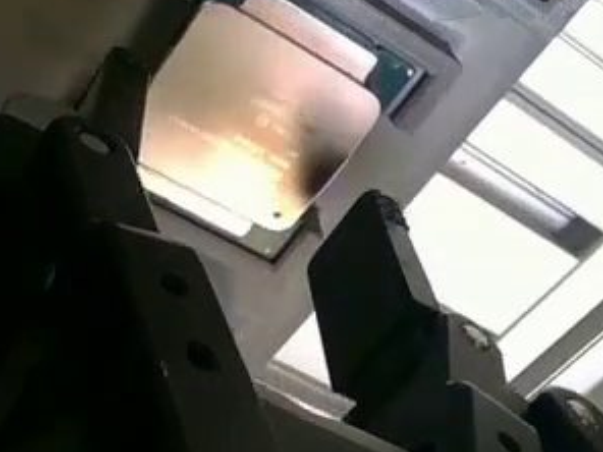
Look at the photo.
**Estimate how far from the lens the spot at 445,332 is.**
4.8 in

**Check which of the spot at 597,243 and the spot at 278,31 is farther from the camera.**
the spot at 597,243

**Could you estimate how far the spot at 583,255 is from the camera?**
8.5 in

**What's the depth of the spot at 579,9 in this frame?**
6.4 in

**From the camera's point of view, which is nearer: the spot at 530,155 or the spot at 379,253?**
the spot at 379,253

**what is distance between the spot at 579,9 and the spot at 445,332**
3.1 in

